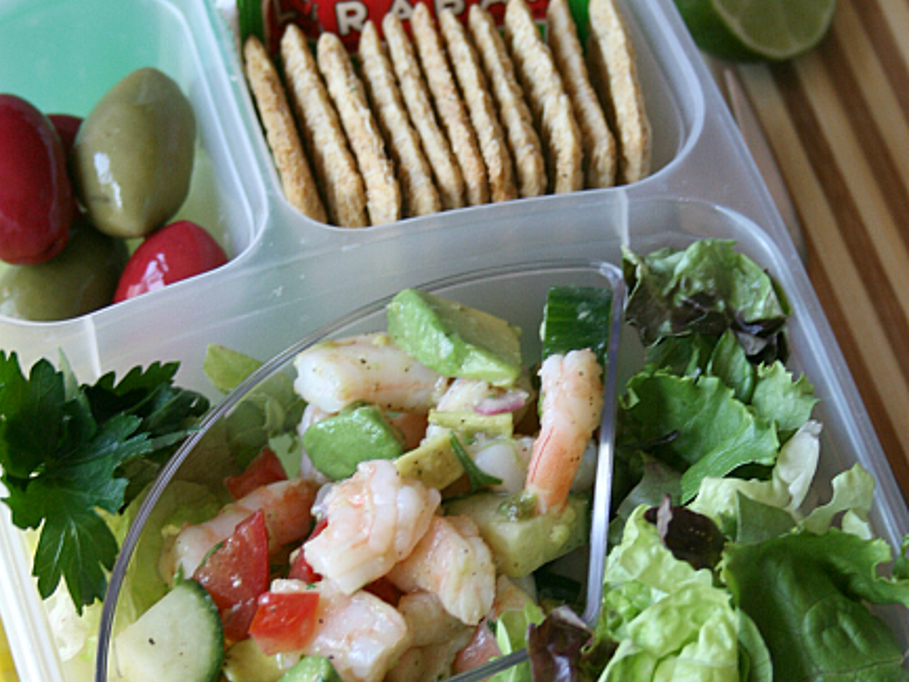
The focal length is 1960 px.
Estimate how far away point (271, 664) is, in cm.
37.3
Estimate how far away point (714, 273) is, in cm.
41.5
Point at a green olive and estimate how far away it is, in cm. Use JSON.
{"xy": [135, 156], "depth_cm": 44.0}
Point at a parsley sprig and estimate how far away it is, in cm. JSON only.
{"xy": [76, 456], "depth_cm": 38.9}
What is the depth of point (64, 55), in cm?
47.5
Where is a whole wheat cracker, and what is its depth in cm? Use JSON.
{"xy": [618, 82], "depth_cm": 44.7}
